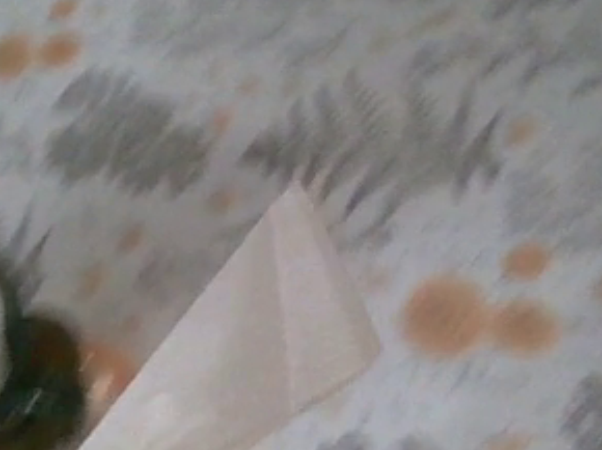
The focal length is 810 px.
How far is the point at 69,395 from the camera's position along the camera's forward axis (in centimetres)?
36.0

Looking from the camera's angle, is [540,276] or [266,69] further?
[266,69]

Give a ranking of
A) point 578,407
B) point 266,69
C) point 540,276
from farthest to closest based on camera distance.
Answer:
point 266,69
point 540,276
point 578,407

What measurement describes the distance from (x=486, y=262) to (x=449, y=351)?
0.184ft

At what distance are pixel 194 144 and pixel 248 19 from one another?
0.324 feet

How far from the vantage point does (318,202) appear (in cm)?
49.9

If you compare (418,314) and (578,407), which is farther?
(418,314)

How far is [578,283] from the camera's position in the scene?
0.453 m

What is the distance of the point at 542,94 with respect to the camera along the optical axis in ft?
1.660

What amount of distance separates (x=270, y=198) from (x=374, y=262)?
78 millimetres

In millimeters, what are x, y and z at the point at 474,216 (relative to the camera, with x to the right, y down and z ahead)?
(98, -4, 479)

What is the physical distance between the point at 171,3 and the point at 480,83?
22.4cm

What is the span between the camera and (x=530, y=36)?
20.64 inches

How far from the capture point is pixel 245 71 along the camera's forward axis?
1.805 ft

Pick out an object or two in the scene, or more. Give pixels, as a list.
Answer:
- green dripper (17, 426)
- coffee filter (214, 384)

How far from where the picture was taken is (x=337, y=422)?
0.440m

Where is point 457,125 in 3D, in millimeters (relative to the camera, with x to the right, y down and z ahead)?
(92, -58, 506)

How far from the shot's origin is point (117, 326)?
486 millimetres
